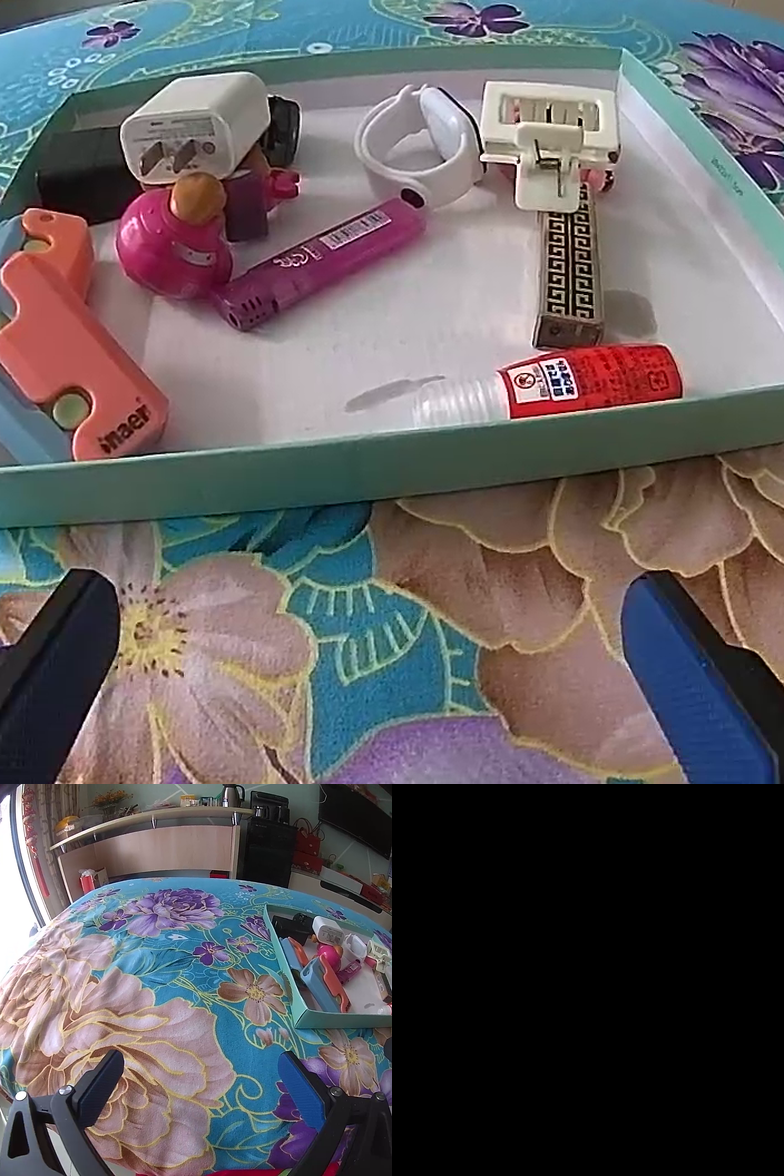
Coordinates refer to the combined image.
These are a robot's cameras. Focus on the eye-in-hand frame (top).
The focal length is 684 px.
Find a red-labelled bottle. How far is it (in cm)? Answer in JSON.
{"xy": [576, 385], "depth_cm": 17.8}
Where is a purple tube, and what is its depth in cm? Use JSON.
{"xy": [325, 273], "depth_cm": 22.9}
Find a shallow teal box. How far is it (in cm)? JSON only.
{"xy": [392, 479], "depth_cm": 17.5}
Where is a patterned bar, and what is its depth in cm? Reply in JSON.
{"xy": [576, 273], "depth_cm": 21.2}
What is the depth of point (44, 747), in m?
0.077
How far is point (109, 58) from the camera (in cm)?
38.2
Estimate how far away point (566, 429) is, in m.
0.165
